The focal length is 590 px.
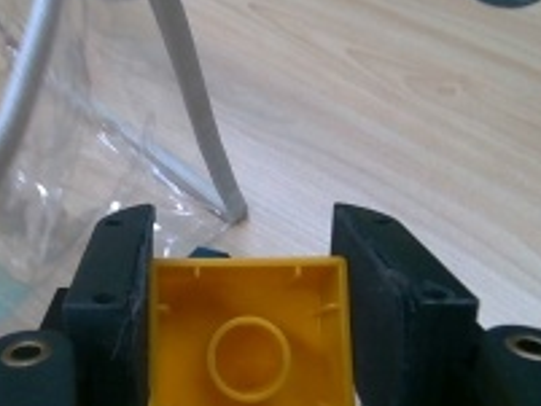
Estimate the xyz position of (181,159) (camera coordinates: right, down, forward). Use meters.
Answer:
(-0.050, -0.024, 0.322)

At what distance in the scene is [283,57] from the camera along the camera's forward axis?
0.359 metres

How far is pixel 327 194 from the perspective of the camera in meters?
0.307

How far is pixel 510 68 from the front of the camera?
0.345m

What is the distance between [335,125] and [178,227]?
10.4 cm

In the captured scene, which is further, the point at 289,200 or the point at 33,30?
the point at 289,200

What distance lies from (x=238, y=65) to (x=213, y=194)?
97 mm

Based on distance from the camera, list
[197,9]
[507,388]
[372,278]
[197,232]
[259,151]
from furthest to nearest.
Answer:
[197,9] > [259,151] > [197,232] > [372,278] > [507,388]

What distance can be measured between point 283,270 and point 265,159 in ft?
0.756

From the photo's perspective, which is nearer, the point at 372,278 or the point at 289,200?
the point at 372,278

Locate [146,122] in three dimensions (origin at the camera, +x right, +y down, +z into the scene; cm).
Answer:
(-7.3, -4.7, 33.7)

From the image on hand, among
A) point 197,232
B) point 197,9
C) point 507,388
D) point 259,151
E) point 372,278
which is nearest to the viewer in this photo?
point 507,388

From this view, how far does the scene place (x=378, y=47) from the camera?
359mm

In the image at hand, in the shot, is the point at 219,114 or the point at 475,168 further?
the point at 219,114

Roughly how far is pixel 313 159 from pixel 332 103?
0.040 meters

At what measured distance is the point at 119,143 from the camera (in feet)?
1.084

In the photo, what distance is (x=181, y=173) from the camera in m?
0.311

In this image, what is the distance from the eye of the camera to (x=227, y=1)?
38.7 centimetres

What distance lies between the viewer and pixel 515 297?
27.6 cm

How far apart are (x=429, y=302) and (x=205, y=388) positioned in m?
0.036

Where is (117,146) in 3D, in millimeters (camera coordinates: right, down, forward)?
(-89, -33, 329)

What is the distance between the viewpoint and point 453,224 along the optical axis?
0.296 metres
